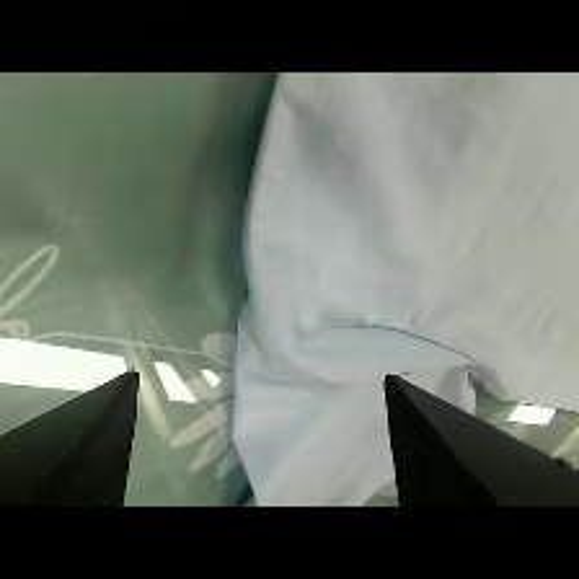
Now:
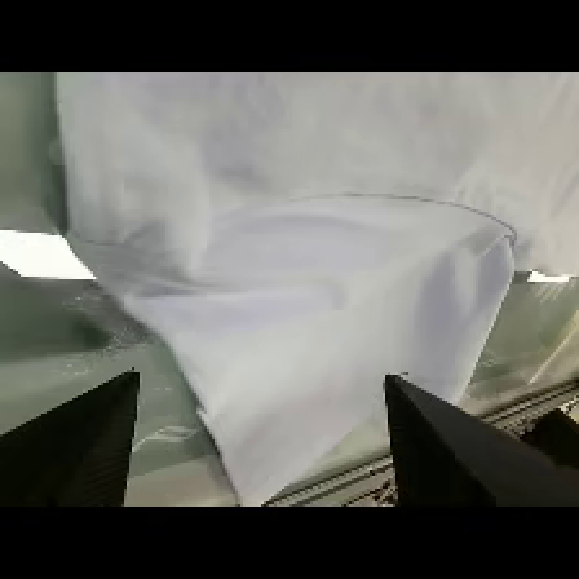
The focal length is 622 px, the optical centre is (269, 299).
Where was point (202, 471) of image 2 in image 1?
out of view
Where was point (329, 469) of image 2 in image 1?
out of view
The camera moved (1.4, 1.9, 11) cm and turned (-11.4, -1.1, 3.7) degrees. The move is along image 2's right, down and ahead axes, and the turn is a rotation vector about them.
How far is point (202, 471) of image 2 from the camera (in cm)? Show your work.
In image 1: out of view, so can't triangulate
Depth by eye ≈ 26.5 cm
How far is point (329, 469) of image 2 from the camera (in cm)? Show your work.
In image 1: out of view, so can't triangulate
Depth by eye ≈ 37.1 cm
